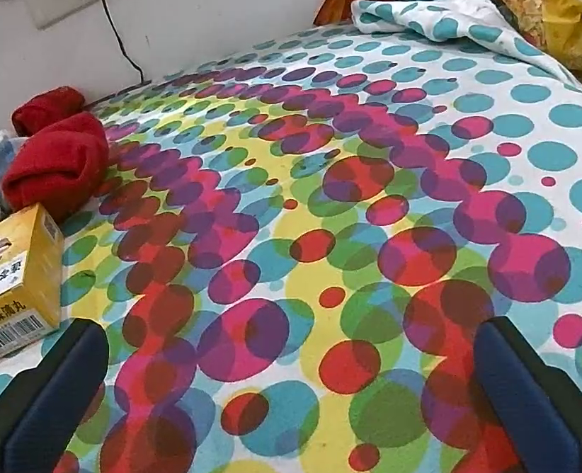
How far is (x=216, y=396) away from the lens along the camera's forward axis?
133mm

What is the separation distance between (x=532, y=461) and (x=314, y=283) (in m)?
0.101

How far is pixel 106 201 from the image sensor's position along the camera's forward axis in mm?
262

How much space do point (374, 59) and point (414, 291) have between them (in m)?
0.237

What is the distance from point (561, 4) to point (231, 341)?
300mm

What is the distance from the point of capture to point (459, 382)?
11.2 cm

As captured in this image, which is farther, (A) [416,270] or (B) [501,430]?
(A) [416,270]

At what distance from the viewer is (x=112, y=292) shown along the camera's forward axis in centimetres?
18.9

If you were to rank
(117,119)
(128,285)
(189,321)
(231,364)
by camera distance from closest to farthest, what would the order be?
(231,364)
(189,321)
(128,285)
(117,119)

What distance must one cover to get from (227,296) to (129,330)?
0.144 feet

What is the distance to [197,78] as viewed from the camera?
41.4 centimetres

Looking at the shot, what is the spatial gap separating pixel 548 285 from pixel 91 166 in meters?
0.241

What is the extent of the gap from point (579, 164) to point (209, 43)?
0.403 meters

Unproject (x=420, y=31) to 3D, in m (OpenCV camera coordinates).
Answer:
(0.104, -0.161, 0.309)

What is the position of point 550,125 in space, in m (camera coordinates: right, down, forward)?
(0.132, -0.053, 0.188)

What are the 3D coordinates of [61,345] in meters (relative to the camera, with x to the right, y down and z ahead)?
(-0.055, 0.028, 0.094)

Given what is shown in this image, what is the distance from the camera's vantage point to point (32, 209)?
8.46 inches

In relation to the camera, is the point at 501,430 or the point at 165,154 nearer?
the point at 501,430

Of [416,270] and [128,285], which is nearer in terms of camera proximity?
[416,270]

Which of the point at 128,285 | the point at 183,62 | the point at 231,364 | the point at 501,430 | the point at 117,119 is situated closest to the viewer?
the point at 501,430

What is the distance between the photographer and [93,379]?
3.98 inches

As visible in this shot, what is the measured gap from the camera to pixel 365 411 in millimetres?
115

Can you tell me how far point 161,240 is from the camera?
0.690 ft
